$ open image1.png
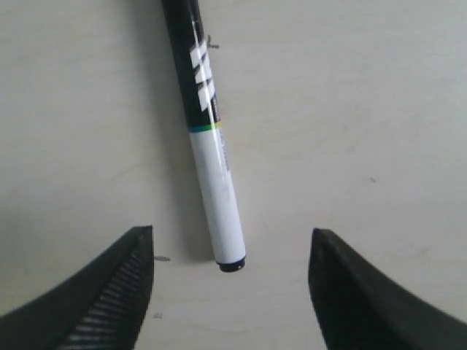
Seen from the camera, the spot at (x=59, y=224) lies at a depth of 17 cm.
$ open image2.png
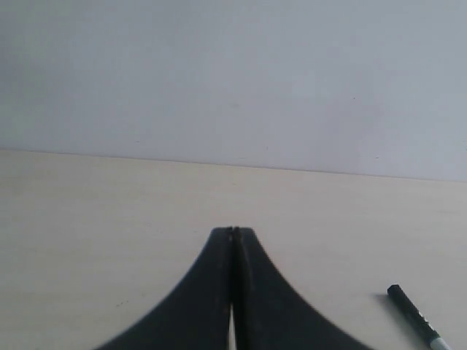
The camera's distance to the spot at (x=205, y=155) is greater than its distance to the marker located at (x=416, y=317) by 30 cm.
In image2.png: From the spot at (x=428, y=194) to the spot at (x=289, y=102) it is 33 cm.
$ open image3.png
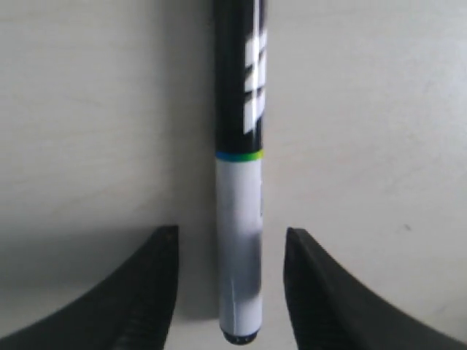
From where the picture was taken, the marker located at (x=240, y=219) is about 11 cm away.
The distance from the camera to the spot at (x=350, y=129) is 12 cm.
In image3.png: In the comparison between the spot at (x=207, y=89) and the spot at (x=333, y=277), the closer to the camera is the spot at (x=333, y=277).
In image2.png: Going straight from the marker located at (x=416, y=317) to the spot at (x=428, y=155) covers 46 cm.
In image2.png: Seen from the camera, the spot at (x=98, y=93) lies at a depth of 60 cm.
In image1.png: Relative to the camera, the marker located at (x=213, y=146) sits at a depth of 16 cm.
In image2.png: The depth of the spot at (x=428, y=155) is 75 cm.
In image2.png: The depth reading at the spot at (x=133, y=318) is 35 cm.
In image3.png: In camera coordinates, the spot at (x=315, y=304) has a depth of 9 cm.
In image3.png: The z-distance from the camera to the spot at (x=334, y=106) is 12 cm.
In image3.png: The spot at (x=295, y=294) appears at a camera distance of 11 cm.
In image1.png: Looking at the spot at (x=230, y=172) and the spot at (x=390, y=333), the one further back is the spot at (x=230, y=172).
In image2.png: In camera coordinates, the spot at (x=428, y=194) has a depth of 71 cm.
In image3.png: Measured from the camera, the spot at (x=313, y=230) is 14 cm away.
